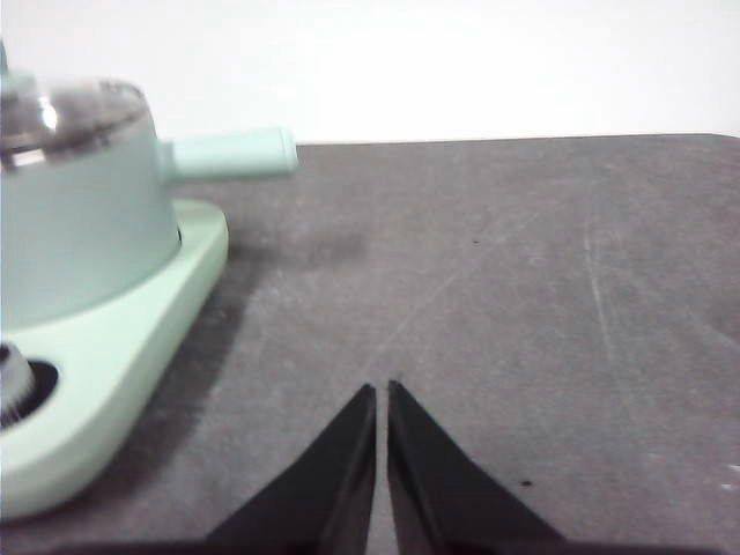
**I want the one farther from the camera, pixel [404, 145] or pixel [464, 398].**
Pixel [404, 145] is further.

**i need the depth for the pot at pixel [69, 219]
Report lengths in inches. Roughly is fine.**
It's roughly 10 in from the lens.

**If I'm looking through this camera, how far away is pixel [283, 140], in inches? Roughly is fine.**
I'd estimate 13 in.

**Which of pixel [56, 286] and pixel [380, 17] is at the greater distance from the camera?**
Pixel [380, 17] is the farther one.

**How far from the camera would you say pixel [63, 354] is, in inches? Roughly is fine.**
Estimated at 10 in.

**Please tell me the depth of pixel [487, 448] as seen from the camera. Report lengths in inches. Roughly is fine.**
It's roughly 11 in from the lens.

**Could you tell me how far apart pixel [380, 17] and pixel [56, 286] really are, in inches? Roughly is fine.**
About 20 in apart.

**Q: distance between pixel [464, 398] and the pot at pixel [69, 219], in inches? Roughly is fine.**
About 9 in.

